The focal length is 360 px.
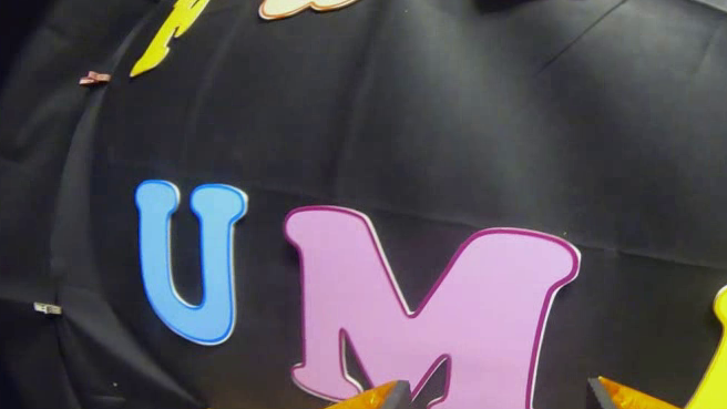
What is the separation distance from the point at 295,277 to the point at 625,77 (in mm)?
471

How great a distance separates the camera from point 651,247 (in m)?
0.251

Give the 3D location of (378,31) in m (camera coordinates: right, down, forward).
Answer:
(-0.002, -0.257, 0.424)

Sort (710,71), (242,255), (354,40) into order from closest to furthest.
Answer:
1. (710,71)
2. (354,40)
3. (242,255)

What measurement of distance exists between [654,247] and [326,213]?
1.183ft

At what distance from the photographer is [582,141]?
29.5 cm

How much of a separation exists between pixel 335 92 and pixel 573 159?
0.301 m

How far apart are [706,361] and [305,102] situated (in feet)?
1.973

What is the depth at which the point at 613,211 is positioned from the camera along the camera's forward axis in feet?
0.898

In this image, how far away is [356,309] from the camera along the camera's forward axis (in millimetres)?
401

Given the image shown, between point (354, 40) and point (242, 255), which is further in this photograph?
point (242, 255)

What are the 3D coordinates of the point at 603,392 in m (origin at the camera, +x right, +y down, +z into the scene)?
(0.083, 0.082, 0.092)

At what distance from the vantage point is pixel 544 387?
0.293 metres

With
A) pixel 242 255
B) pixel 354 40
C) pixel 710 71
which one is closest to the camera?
pixel 710 71

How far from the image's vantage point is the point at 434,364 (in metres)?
0.353

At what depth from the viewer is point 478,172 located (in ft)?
1.127

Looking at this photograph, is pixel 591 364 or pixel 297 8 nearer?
pixel 591 364

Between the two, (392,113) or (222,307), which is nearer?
(392,113)

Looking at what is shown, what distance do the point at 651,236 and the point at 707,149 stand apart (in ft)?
0.423

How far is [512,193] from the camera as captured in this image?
32.5 cm

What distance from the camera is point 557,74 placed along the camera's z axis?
0.315 m

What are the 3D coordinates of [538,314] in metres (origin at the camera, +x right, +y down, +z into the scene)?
(0.166, 0.124, 0.302)

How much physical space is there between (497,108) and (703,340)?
0.365 meters
